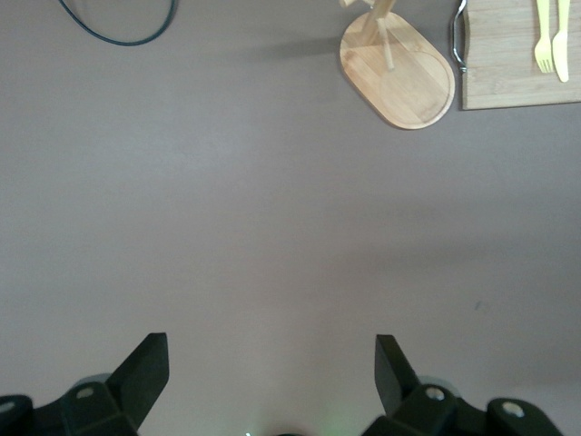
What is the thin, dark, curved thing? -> A cable or cord
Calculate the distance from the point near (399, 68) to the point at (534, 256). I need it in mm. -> 422
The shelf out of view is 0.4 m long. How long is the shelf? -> 0.4 m
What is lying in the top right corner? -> A pale yellow fork and knife are lying on a wooden board or tray there.
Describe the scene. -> A plain grey surface fills most of the view, with two black gripper fingers at the bottom edge. Along the top are a dark curved cable, a light wooden item with a rounded base, and part of a wooden board or tray with a metal handle. A pale yellow fork and knife lie on the board.
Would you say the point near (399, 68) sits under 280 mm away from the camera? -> no
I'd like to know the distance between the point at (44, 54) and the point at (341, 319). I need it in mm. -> 710
